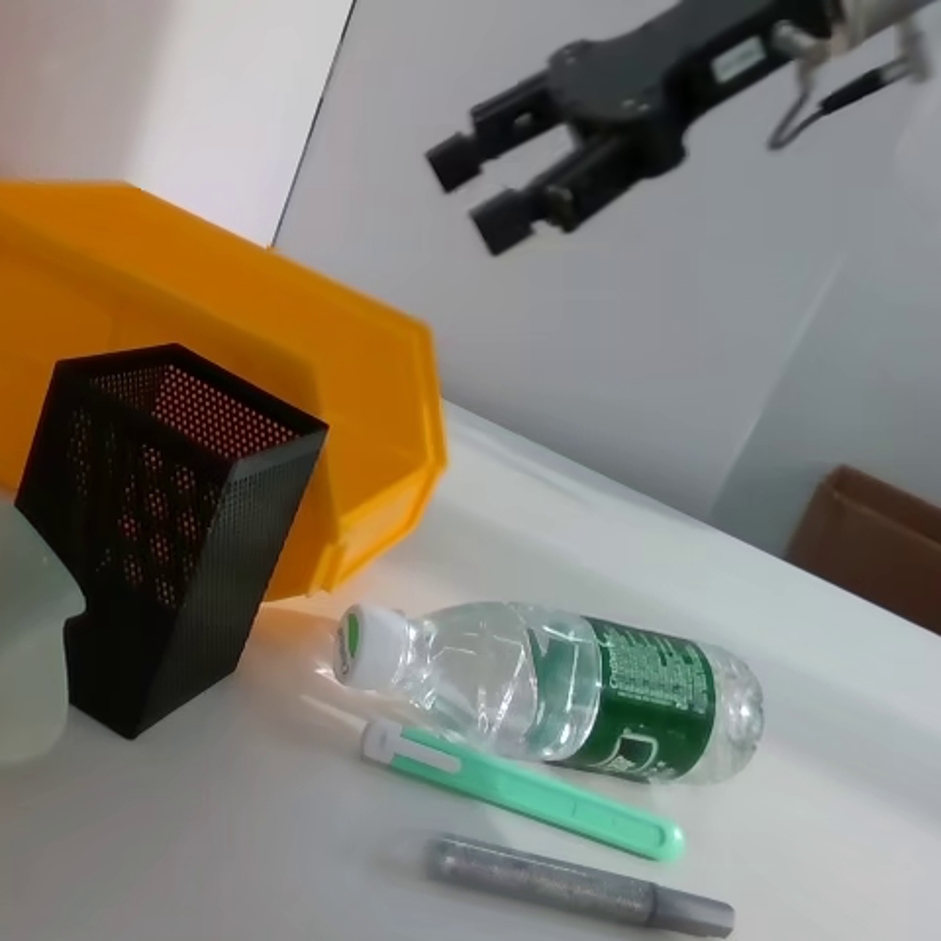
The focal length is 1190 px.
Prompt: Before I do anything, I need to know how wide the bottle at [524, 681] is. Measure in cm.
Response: approximately 5.8 cm

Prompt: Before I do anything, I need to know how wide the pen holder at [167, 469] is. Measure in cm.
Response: approximately 9.3 cm

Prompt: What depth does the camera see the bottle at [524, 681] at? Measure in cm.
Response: approximately 45.3 cm

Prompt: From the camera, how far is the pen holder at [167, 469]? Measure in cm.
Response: approximately 37.1 cm

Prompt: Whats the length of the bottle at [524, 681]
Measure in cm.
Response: approximately 17.9 cm

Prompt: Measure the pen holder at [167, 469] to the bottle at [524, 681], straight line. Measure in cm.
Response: approximately 16.6 cm

